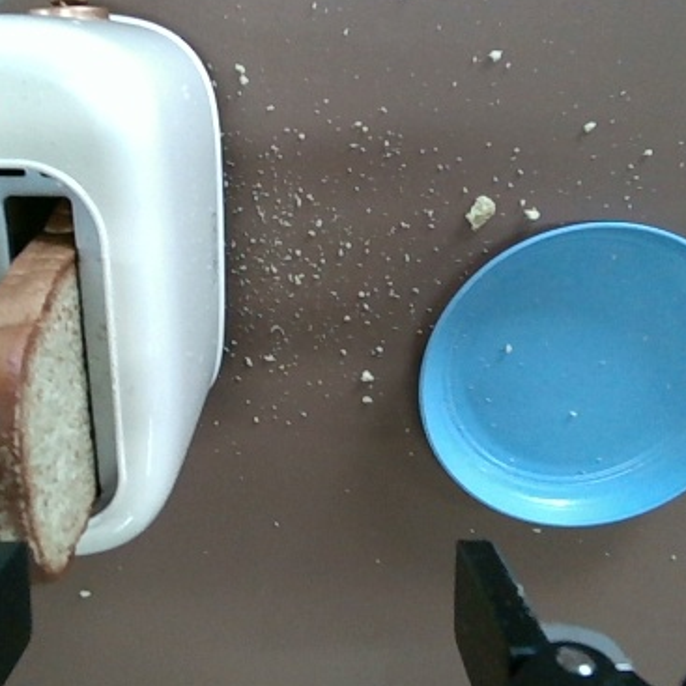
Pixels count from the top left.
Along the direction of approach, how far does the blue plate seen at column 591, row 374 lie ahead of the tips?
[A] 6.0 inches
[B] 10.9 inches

B

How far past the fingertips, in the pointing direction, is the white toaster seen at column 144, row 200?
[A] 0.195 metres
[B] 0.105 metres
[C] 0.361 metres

B

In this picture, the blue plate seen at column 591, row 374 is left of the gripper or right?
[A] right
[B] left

A

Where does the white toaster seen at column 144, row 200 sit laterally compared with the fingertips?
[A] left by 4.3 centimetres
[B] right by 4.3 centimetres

A

